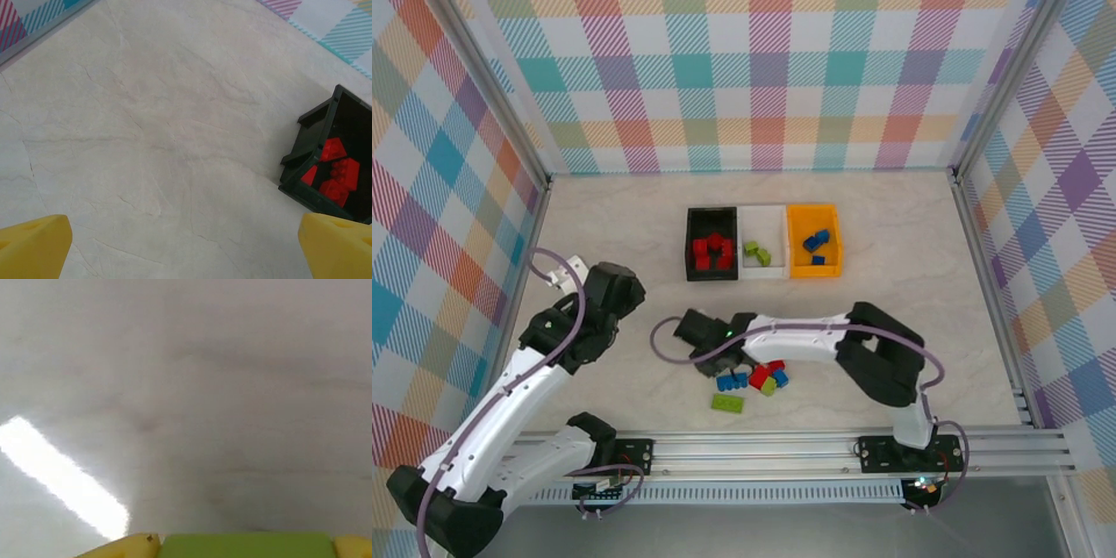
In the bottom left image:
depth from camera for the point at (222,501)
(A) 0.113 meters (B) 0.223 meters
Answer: A
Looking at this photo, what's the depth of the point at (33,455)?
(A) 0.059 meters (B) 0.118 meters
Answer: B
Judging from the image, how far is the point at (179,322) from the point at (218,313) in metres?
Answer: 0.009 meters
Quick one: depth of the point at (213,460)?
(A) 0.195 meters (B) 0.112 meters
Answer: B
